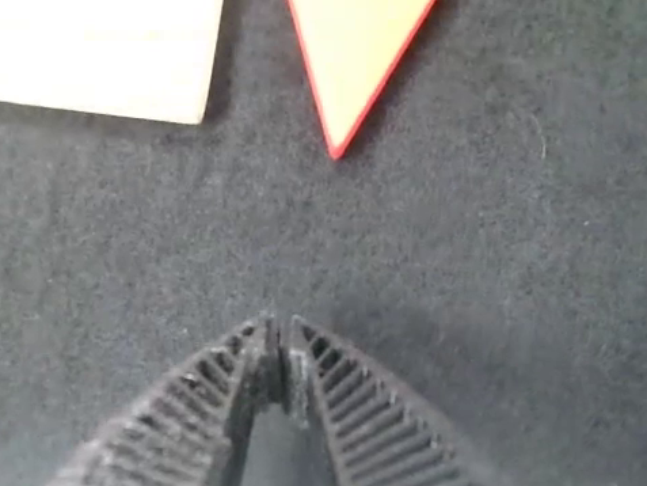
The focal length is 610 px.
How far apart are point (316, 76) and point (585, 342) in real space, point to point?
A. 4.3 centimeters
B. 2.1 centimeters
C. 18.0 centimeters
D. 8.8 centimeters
D
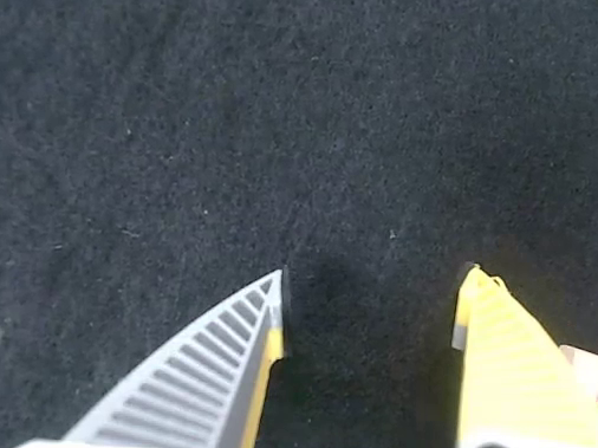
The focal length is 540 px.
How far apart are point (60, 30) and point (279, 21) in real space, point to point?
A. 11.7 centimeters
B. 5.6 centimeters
B
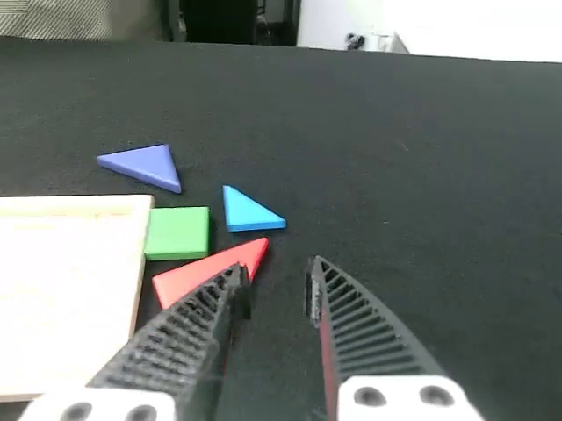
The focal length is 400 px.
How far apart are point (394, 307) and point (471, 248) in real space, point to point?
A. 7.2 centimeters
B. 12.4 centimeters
A
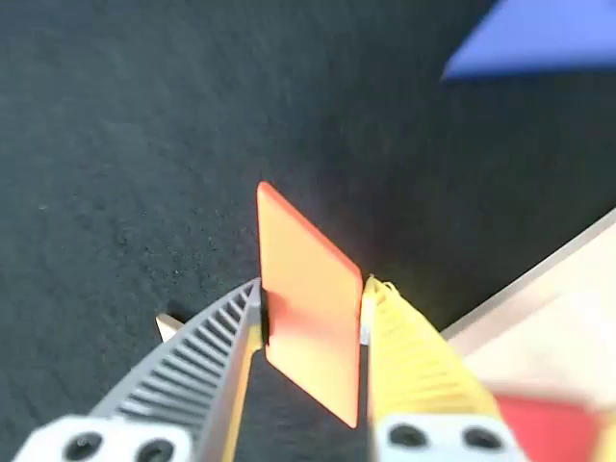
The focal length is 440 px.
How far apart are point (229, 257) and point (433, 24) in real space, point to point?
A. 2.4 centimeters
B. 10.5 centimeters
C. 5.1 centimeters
B
